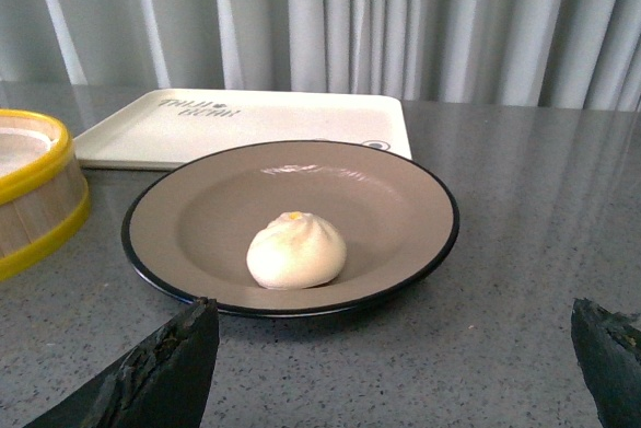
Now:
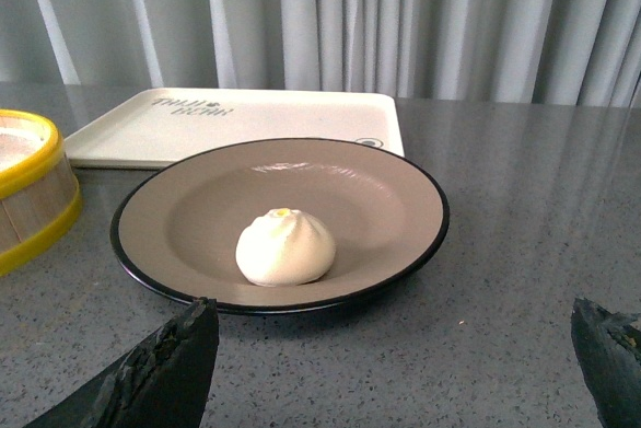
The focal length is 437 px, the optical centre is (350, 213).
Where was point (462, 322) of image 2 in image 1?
[471, 326]
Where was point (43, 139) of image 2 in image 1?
[52, 140]
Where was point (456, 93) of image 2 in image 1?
[463, 96]
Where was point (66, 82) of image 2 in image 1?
[73, 82]
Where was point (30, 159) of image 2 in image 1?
[40, 159]
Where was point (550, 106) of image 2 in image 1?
[557, 110]
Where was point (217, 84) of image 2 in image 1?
[223, 85]
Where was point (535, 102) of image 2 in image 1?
[541, 105]
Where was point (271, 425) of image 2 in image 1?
out of view
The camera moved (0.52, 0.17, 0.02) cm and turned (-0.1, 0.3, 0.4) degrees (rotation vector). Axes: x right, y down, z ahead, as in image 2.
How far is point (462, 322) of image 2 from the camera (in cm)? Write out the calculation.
In image 1: (471, 326)
Lens distortion: small
Corrected for the turn = (471, 326) rotated by (0.1, -0.3, -0.4) degrees = (469, 324)
Parallax in x = 469 − 462 = 7 px, too small to triangulate
Depth by eye ≈ 27.2 cm
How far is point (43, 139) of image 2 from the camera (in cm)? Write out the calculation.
In image 1: (52, 140)
Lens distortion: small
Corrected for the turn = (52, 140) rotated by (0.1, -0.3, -0.4) degrees = (48, 141)
Parallax in x = 48 − 43 = 5 px, too small to triangulate
Depth by eye ≈ 37.6 cm
